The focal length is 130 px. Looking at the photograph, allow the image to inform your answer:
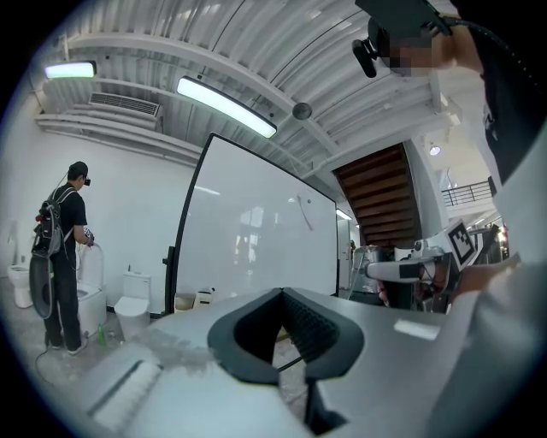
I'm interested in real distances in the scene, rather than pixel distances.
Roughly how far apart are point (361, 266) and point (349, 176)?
164.7 cm

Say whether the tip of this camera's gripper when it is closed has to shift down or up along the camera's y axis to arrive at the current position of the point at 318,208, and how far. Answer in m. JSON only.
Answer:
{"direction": "up", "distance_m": 0.161}

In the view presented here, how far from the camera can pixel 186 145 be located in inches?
56.18

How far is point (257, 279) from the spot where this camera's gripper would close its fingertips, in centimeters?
54.3

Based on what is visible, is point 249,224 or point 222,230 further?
point 249,224

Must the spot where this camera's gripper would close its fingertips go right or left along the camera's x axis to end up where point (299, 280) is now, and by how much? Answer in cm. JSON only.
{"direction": "right", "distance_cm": 13.6}

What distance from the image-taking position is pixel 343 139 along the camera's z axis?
162.7 cm

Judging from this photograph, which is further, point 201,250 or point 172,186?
point 172,186

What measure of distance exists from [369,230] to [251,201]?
294.9 cm

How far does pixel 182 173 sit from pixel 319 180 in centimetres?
251.9

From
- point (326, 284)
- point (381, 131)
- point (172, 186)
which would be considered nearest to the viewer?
point (326, 284)

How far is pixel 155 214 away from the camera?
4.821 ft

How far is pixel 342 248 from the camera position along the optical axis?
3.225m

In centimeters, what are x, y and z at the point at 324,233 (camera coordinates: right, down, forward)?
(38.2, 9.7, 99.7)

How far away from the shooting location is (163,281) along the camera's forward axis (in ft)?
4.655

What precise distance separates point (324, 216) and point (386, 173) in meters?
1.684

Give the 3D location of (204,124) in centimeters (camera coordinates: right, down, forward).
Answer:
(-103.4, -140.4, 145.9)

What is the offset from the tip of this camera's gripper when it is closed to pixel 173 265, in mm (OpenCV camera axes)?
(-380, 104, 269)

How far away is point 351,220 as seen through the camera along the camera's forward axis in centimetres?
361.0

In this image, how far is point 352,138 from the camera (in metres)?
1.544

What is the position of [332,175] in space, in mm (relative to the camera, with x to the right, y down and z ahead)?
(1027, -844, 2180)

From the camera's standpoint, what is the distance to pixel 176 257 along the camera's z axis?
15.50 inches

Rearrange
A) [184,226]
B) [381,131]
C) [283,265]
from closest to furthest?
[184,226] → [283,265] → [381,131]

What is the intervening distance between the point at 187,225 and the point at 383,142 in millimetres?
2221

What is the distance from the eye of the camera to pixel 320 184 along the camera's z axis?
2.679 metres

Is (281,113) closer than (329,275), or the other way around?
(329,275)

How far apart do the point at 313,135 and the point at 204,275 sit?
1.859 m
